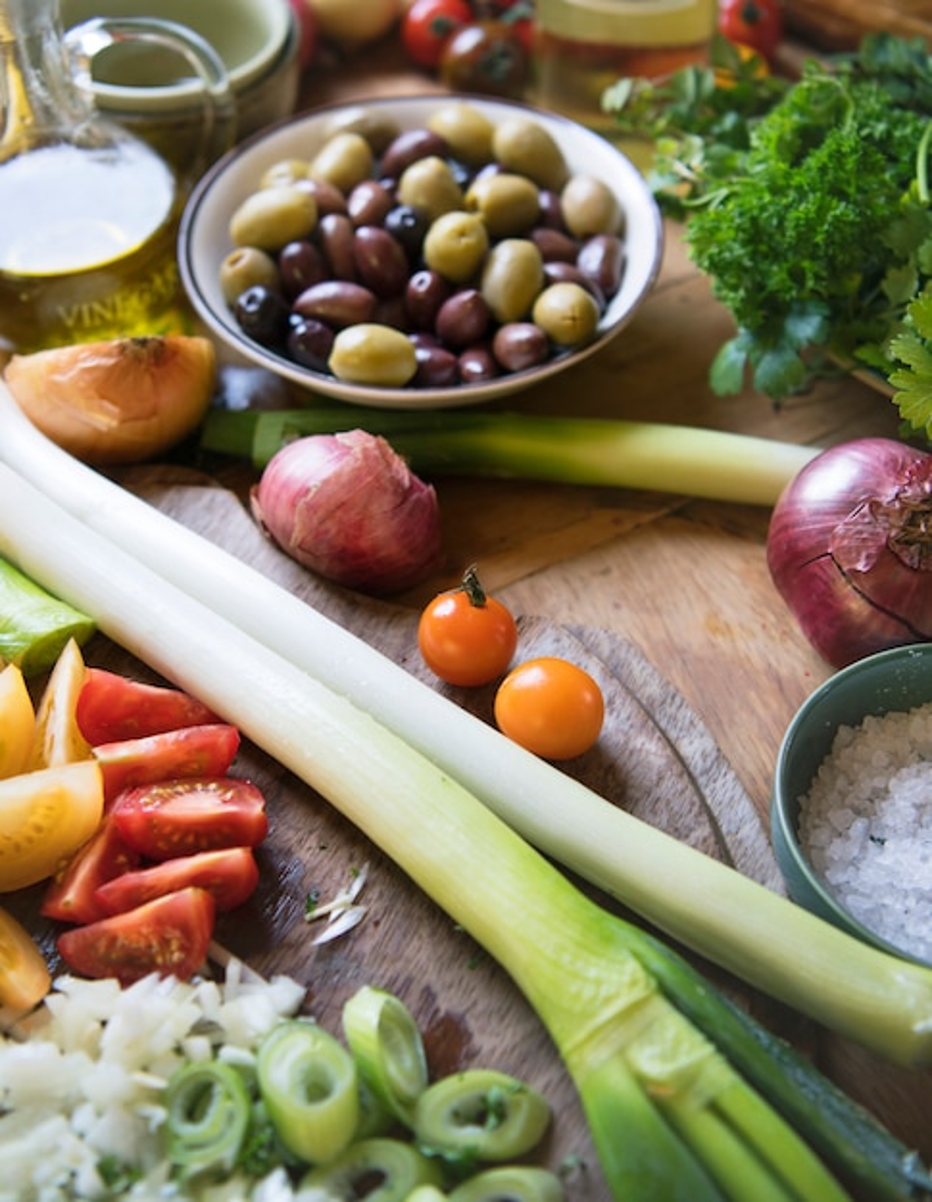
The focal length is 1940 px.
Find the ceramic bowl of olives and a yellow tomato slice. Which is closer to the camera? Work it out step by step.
Ceramic bowl of olives: pixel (421, 250), depth ≈ 63.0 cm
Yellow tomato slice: pixel (60, 713), depth ≈ 52.5 cm
Compare the depths: 52.5 < 63.0
Closer to the camera: yellow tomato slice
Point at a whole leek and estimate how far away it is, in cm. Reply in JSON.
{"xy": [535, 446], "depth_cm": 61.4}
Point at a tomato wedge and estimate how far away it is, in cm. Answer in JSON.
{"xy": [181, 874], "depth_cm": 49.6}
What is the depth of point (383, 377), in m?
0.595
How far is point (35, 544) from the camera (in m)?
0.563
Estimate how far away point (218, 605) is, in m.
0.558
